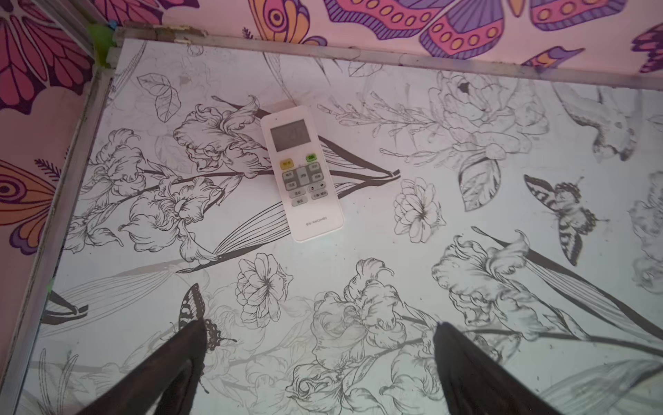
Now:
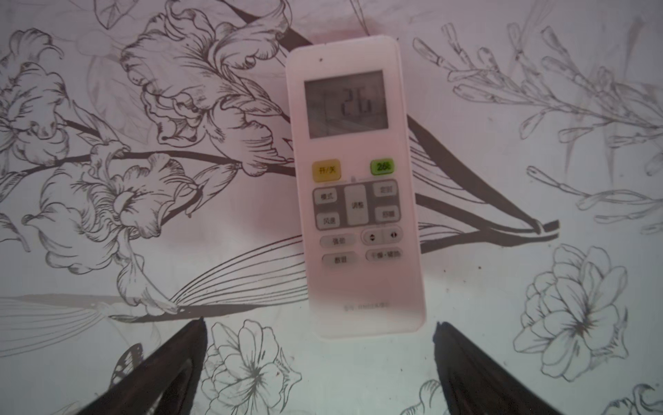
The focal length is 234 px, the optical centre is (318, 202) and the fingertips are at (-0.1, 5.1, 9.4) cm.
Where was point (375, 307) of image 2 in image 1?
[320, 220]
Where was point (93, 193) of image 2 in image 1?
[162, 204]
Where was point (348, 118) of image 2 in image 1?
[292, 140]
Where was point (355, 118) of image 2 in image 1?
[295, 140]
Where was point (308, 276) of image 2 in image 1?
[286, 213]
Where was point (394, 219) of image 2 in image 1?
[320, 178]
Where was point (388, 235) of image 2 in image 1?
[319, 186]
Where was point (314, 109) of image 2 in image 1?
[276, 140]
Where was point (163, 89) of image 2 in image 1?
[198, 145]
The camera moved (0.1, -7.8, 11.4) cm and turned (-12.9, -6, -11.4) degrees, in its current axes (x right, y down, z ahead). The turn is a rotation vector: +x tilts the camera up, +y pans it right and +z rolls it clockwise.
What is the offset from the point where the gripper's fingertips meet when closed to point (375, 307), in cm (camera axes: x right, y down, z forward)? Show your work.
Match in image 1: (320, 220)
Lens distortion: small
Corrected for the turn = (320, 220) rotated by (12.9, 6, 11.4) degrees = (346, 170)
Disparity in y = 170 − 307 = -137 px
Pixels from centre = 170 − 202 = -32 px
Depth = (focal length × move down − pixels from centre × move ahead) ÷ disparity = (234 × (-7.8) − (-32) × 11.4) ÷ (-137) = (-1825.2 − (-364.8)) ÷ (-137) = -1460.4 ÷ (-137) = 10.7 cm
Right of the camera ≈ 2.6 cm
Down from the camera ≈ 4.5 cm
From the fingertips = (right, down, depth) − fingertips = (2.6, 4.5, 10.7) − (-0.1, 5.1, 9.4) = (2.7, -0.6, 1.3) cm
If I closed now, would that point be between the fingertips? maybe
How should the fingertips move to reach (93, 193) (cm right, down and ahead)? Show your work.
Match in image 1: (162, 204)
Lens distortion: small
Corrected for the turn = (162, 204) rotated by (12.9, 6, 11.4) degrees = (198, 124)
Disparity in x = 198 − 93 = 105 px
Pixels from centre = 198 − 318 = -120 px
Depth = (focal length × move right − pixels from centre × move ahead) ÷ disparity = (234 × 0.1 − (-120) × 11.4) ÷ 105 = (23.4 − (-1368)) ÷ 105 = 1391.4 ÷ 105 = 13.3 cm
Right of the camera = (x − centre x) × depth ÷ focal length = (93 − 318) × 13.3 ÷ 234 = -12.8 cm
Down from the camera = (y − centre y) × depth ÷ focal length = (193 − 202) × 13.3 ÷ 234 = -0.5 cm
From the fingertips = (right, down, depth) − fingertips = (-12.8, -0.5, 13.3) − (-0.1, 5.1, 9.4) = (-12.7, -5.6, 3.9) cm
If I closed now, would that point be between the fingertips? no
